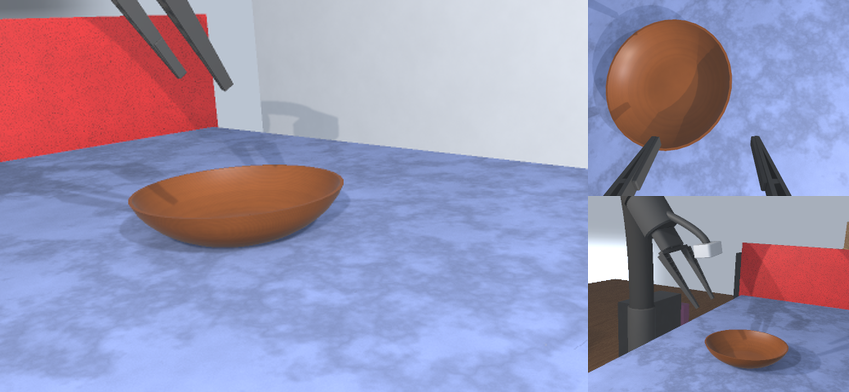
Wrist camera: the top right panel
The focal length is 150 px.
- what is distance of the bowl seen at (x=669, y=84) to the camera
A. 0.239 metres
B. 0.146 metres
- A
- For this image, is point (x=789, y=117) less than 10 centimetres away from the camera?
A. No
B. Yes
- A
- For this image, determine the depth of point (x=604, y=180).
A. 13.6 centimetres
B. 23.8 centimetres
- B
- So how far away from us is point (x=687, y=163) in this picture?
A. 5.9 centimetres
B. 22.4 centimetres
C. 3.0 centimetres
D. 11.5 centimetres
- B
